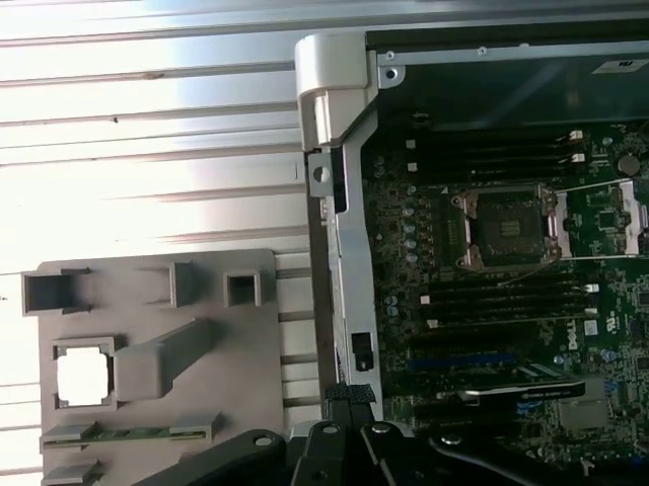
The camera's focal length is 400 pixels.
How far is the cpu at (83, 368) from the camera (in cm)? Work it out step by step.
Real size ≈ 5.0 cm
Opposite edges: (83, 347), (83, 405)
Apparent size = 405 − 347 = 58 px
Depth = focal length × real size / apparent size = 400 × 5.0 / 58 = 34.5 cm
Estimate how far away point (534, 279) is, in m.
0.36
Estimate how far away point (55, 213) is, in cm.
37.1
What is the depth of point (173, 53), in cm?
38.0
